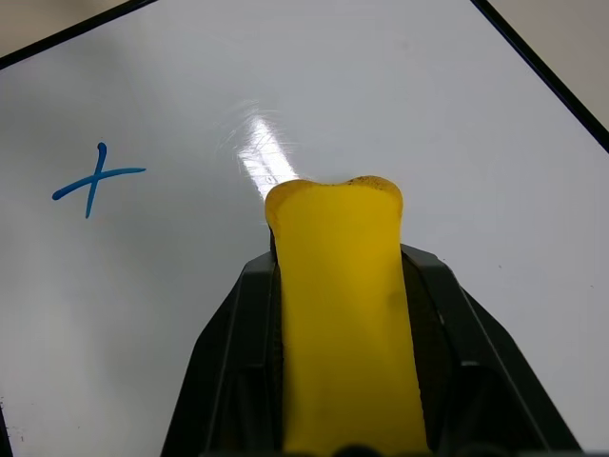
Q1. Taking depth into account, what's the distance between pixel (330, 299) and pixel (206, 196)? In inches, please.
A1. 2.5in

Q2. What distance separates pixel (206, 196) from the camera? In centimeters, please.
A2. 12.5cm

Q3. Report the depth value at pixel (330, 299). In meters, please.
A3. 0.080m

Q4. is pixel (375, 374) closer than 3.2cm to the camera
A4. no

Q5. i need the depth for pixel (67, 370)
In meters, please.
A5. 0.110m

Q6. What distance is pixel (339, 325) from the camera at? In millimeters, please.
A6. 77mm

